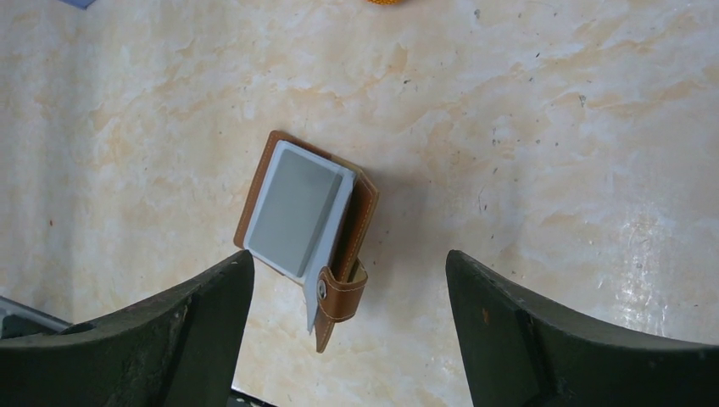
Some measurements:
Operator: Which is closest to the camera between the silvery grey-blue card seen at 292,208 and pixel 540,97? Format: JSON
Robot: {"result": "pixel 540,97"}
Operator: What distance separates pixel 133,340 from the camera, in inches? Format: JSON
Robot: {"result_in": 2.6}
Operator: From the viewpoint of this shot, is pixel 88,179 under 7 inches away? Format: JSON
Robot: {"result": false}
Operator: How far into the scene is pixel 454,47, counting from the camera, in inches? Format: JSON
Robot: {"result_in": 9.4}
